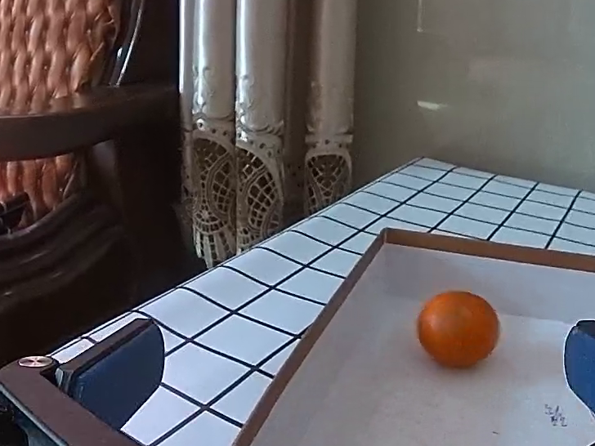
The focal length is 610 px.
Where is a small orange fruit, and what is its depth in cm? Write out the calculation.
Pixel: (455, 323)
Edge pixels: (458, 291), (458, 367)
Span in the image = 367 − 291 = 76 px
Actual span ≈ 3.9 cm
Depth = focal length × actual span ÷ span in the image = 610 × 3.9 ÷ 76 = 31.3 cm
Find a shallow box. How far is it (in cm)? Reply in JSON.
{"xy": [360, 415], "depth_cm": 26.9}
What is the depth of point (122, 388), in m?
0.109
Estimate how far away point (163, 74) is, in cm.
73.1
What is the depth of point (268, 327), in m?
0.341
